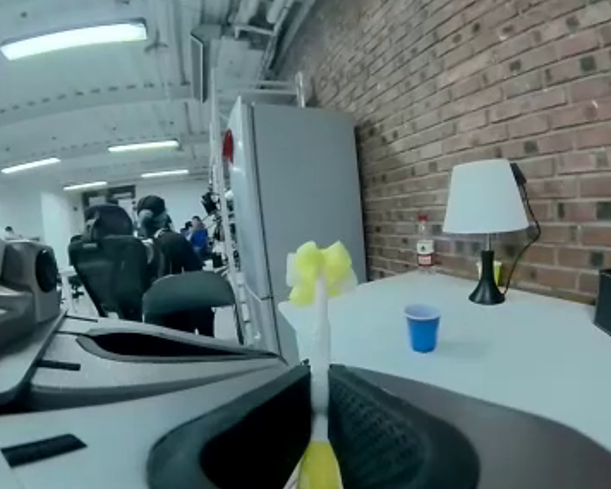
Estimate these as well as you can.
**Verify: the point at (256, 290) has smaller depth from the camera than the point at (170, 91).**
yes

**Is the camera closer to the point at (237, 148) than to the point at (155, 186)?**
yes

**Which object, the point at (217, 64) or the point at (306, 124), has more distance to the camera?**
The point at (217, 64) is deeper.

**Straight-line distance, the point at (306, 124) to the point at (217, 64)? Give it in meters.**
That's roughly 1.81 meters.

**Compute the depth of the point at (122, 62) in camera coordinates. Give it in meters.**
Approximately 2.18 meters.

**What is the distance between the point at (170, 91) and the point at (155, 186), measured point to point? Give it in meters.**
That's roughly 1.52 meters.

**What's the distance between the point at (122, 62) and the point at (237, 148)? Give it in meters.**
Around 2.60 meters, point to point.

